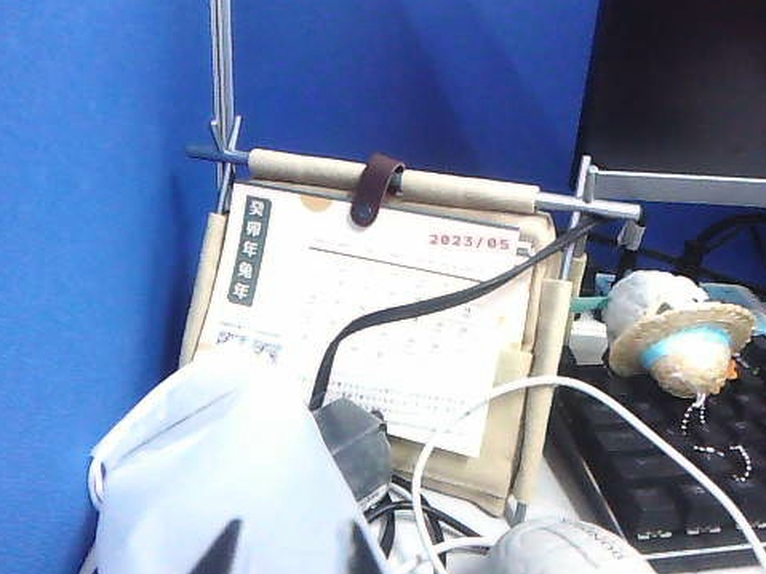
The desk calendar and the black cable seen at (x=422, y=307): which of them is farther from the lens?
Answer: The desk calendar.
